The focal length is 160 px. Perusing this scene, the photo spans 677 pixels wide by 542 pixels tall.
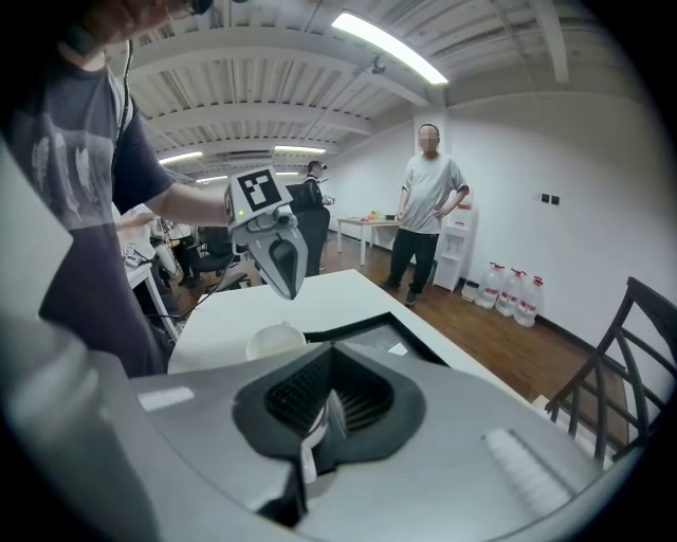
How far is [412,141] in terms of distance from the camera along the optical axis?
6.591ft

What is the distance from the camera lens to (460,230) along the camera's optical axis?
1454 millimetres

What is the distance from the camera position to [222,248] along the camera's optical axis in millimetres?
1438

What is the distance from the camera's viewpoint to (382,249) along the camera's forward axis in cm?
318.7

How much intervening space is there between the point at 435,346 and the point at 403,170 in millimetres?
2887

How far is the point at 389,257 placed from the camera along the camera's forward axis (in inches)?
108.89

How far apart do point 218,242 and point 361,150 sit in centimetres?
334.3

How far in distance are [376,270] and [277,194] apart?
2.223m

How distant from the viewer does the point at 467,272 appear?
1.694 meters

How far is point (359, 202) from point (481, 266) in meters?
2.722

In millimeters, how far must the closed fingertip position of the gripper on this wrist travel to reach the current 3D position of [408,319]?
320

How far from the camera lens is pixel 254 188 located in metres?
0.193

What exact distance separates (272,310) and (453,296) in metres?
1.967

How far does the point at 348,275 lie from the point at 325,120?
3172mm

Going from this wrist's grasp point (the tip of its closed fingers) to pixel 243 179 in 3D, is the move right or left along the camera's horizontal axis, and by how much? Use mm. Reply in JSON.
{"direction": "left", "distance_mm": 115}

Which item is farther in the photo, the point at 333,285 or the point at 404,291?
the point at 404,291

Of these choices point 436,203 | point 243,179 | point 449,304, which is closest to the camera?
point 243,179

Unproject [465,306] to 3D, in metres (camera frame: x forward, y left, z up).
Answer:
(1.405, -1.414, -0.415)

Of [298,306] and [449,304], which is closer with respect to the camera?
[298,306]

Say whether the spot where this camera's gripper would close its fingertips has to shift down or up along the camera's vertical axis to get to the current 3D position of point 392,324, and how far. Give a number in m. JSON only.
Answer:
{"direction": "down", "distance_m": 0.073}

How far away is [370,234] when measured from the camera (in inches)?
133.04

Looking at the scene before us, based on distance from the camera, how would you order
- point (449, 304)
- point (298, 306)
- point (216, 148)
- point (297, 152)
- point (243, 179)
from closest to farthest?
1. point (243, 179)
2. point (298, 306)
3. point (449, 304)
4. point (216, 148)
5. point (297, 152)

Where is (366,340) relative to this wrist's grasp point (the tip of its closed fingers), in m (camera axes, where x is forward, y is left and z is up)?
(0.193, -0.071, -0.092)

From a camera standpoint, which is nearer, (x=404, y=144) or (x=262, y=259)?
(x=262, y=259)

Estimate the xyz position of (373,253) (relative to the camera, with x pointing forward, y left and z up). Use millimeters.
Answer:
(2982, -756, 275)

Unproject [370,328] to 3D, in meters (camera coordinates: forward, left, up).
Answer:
(0.329, -0.079, -0.132)

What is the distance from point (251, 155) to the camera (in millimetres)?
3406
